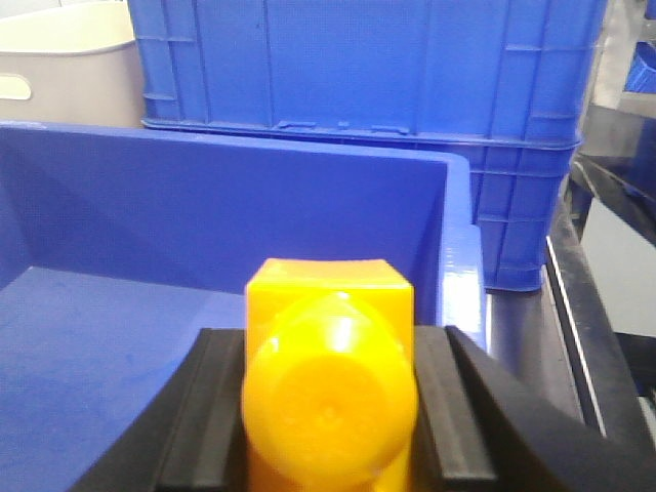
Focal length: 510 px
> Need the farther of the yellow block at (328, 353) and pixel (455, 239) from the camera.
Pixel (455, 239).
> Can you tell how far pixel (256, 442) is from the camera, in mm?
81 mm.
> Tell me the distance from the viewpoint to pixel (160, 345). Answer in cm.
46.6 cm.
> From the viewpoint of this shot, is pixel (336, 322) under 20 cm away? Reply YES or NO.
YES.
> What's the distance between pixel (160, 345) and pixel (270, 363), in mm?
421 mm.
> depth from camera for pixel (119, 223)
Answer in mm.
520 mm.
